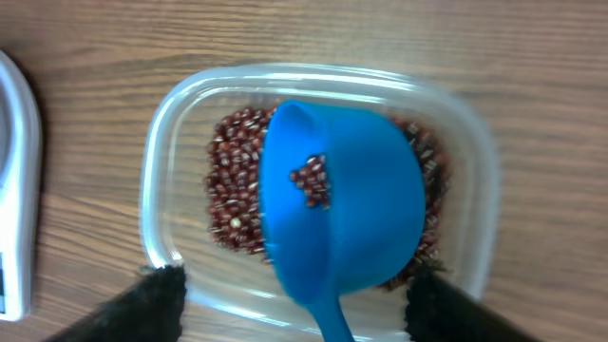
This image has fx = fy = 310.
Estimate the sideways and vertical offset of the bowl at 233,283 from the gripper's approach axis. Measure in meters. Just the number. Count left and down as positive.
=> [+0.050, +0.097]
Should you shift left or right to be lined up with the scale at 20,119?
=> left
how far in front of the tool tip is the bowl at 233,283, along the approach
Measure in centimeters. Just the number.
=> 9.6
